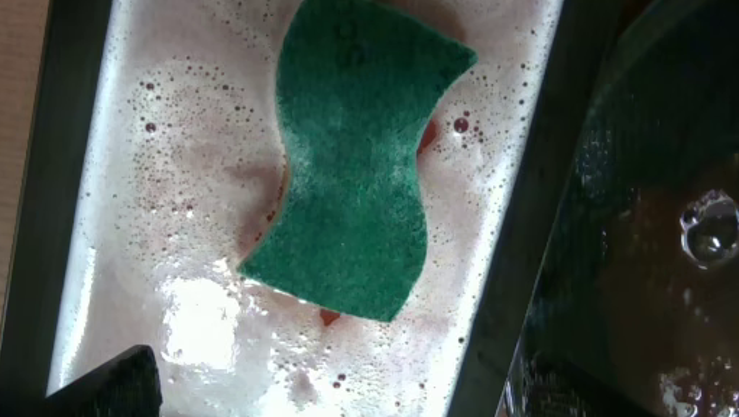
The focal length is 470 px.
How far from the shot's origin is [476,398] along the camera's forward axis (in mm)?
219

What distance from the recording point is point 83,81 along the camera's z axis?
174mm

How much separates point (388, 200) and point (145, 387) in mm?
112

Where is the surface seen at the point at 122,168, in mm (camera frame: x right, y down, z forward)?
(-98, -16, 181)

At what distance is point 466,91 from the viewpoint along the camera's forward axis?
0.653 feet

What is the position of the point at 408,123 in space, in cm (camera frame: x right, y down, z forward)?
(1.4, -3.2, 17.6)

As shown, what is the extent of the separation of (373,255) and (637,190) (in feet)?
0.442

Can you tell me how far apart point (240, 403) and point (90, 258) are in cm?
8.9

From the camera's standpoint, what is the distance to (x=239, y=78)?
18.3cm

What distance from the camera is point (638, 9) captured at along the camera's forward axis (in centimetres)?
21.4

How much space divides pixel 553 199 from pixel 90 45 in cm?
19.6

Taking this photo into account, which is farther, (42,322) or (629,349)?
(629,349)

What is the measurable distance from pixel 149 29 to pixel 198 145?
0.155 feet

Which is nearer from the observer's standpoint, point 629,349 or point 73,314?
point 73,314

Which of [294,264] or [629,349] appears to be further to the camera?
[629,349]

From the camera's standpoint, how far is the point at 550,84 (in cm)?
20.2

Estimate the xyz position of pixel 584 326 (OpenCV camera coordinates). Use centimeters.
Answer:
(10.5, 5.8, 23.5)

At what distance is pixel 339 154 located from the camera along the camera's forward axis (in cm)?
17.5

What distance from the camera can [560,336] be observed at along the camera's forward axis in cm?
23.3

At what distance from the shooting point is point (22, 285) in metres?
0.172

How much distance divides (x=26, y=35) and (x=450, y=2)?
168mm
